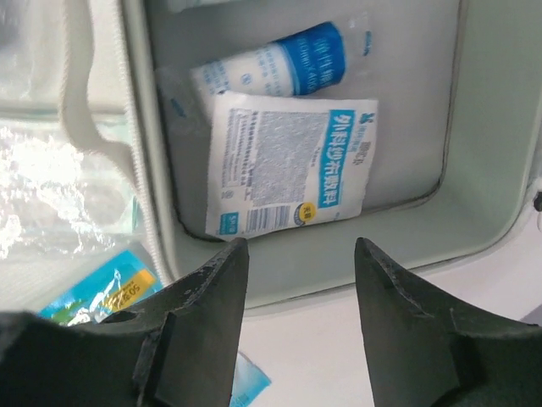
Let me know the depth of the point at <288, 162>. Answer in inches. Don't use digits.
Eight inches.
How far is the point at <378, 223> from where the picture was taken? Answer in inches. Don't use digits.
Ten inches.
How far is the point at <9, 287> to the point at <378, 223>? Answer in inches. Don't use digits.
Nine inches.
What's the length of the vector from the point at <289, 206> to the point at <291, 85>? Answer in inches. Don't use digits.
Three inches.
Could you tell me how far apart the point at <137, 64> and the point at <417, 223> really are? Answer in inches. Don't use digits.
Eight inches.
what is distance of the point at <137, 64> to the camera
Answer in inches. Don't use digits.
Five inches.
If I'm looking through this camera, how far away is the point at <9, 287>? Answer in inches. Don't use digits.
Nine inches.
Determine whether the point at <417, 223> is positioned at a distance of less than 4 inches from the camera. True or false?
False.
